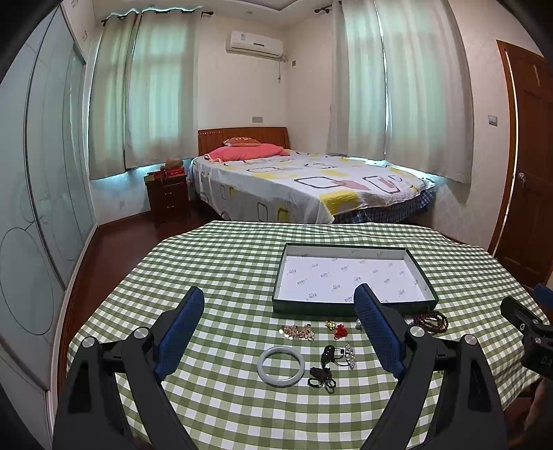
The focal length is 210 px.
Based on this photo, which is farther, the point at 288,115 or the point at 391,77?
the point at 288,115

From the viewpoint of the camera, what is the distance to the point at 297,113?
2725 millimetres

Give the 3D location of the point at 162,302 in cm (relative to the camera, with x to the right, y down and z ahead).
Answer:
(-24.5, 14.9, 38.0)

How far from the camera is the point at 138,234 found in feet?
5.932

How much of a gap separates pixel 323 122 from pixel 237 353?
2.716 metres

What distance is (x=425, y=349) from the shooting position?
0.057 m

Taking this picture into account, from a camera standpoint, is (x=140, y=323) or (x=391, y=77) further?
(x=391, y=77)

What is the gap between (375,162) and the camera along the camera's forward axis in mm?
1949

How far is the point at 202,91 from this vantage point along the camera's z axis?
2.119 meters

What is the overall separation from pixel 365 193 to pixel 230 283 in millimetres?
770

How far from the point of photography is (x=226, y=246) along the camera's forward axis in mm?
598

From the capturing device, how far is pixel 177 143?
83.49 inches

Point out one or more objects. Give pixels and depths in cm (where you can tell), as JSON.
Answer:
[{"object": "bed", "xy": [304, 183], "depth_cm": 100.8}, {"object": "dark shallow box", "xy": [349, 307]}, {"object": "crystal clip", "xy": [349, 354], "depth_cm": 27.5}, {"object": "nightstand", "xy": [167, 195], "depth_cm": 201.0}, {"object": "coin bracelet", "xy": [298, 331]}, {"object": "pale jade bangle", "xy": [281, 366]}]

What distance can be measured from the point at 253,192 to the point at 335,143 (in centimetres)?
155.5

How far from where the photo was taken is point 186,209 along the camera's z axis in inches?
86.43

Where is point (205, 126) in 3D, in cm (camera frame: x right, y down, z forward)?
(-93.4, -132.7, 232.3)

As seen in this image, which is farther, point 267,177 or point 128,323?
point 267,177

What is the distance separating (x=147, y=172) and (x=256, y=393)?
254.8cm
